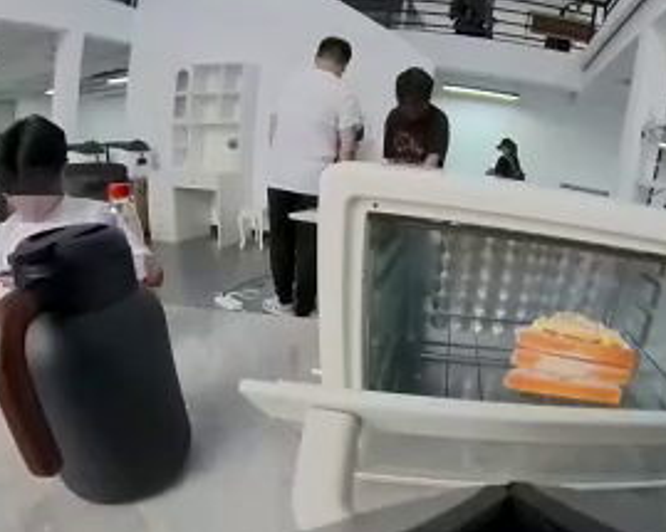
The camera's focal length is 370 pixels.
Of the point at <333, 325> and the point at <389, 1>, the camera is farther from the point at <389, 1>.
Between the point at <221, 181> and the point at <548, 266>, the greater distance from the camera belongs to the point at <221, 181>.
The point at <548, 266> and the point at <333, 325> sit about 0.33 meters from each other.
